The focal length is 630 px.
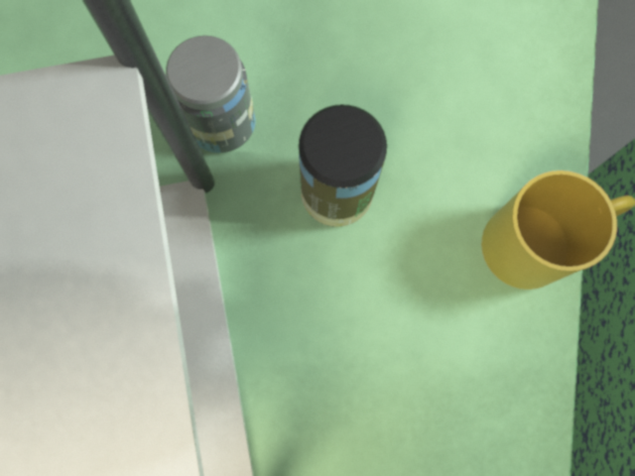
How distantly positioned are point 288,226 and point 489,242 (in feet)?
0.585

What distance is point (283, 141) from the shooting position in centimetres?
59.5

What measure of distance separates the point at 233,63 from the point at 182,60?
0.041 meters

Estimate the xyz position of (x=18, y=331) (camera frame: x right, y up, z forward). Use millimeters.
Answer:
(-151, -47, 321)

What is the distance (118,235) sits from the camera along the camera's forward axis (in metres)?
0.332

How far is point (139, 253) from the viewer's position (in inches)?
13.01

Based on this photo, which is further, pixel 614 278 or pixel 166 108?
pixel 614 278

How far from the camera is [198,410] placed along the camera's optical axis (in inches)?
20.73

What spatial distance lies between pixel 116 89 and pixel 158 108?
0.182ft

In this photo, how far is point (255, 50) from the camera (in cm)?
61.7

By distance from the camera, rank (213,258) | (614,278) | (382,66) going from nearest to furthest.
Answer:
1. (213,258)
2. (382,66)
3. (614,278)

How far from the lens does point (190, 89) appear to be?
0.492 meters

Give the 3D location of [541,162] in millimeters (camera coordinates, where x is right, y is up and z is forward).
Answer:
(209, 71, 593)

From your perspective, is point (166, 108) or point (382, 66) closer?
point (166, 108)

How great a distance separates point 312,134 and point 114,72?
158 mm

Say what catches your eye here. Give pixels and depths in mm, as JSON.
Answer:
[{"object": "mug", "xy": [552, 230], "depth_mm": 573}, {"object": "can", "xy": [340, 163], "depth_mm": 462}]

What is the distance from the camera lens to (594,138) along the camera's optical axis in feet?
4.666

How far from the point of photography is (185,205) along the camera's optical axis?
1.861 feet
